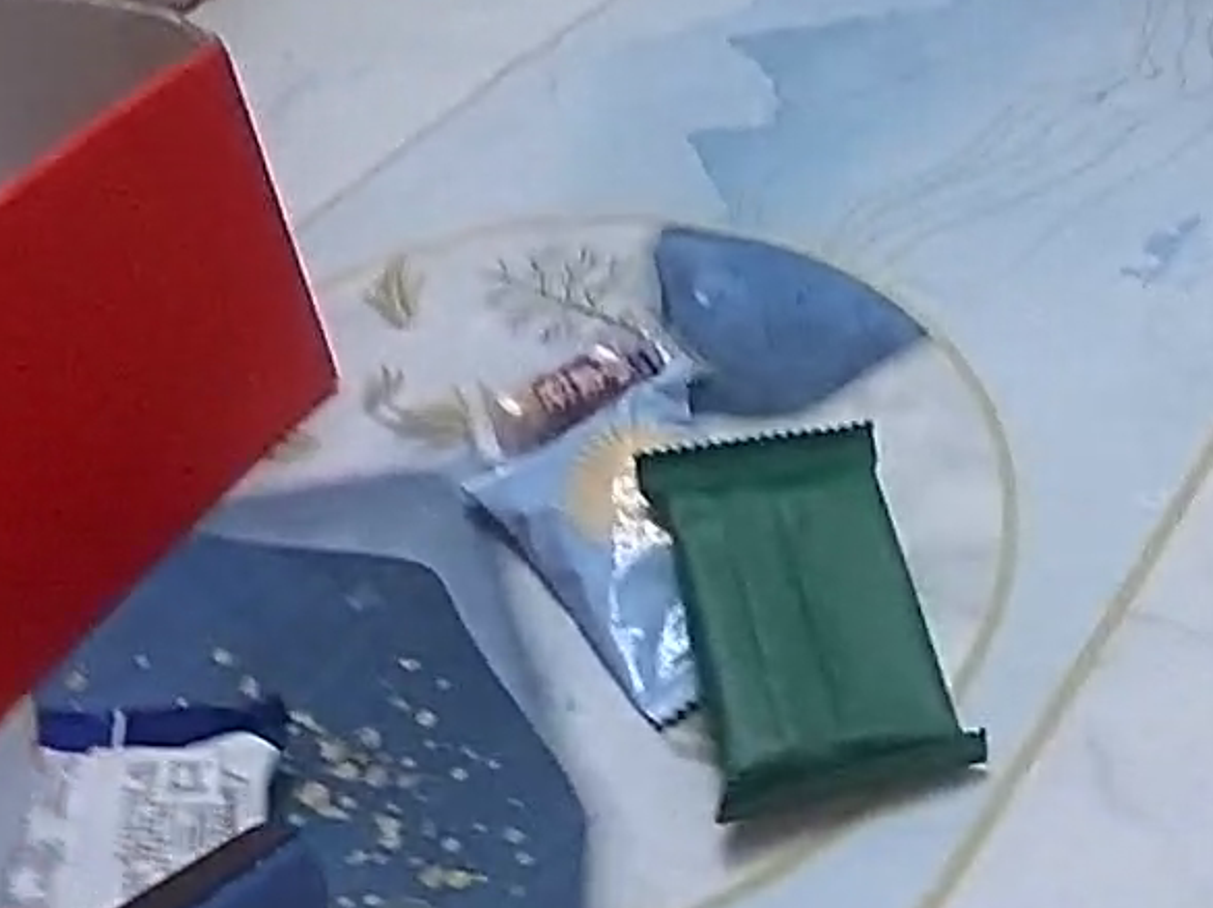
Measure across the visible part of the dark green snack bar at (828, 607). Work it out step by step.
True size ≈ 4.7 cm
Opposite edges: (693, 639), (913, 587)
Size in pixels = √((913 − 693)² + (639 − 587)²) = 226 px
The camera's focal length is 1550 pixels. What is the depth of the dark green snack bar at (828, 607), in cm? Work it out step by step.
Distance = focal length × true size / size in pixels = 1550 × 4.7 / 226 = 32.2 cm
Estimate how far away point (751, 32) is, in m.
0.54
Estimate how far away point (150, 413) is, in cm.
35.0
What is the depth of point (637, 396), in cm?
37.1
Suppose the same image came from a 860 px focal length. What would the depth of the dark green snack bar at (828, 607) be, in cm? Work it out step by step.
Distance = focal length × true size / size in pixels = 860 × 4.7 / 226 = 17.9 cm
